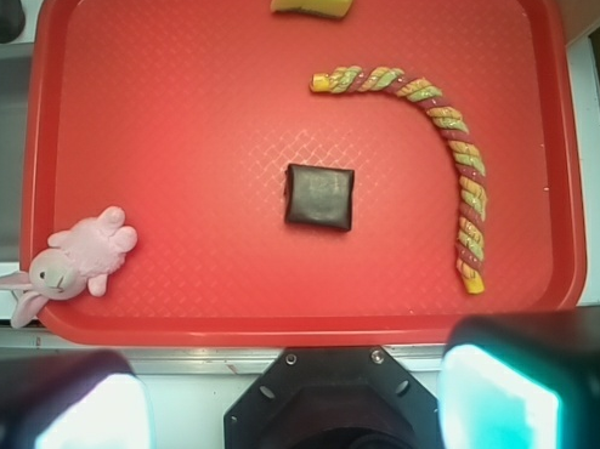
the pink plush toy camera depth: 0.257 meters.
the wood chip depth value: Not in this picture.
deeper of the point at <107, 336> and the point at <581, 128>: The point at <581, 128>.
distance between the point at <465, 119> and the point at <442, 152>: 0.033 meters.
range to the black block: 0.271 meters.
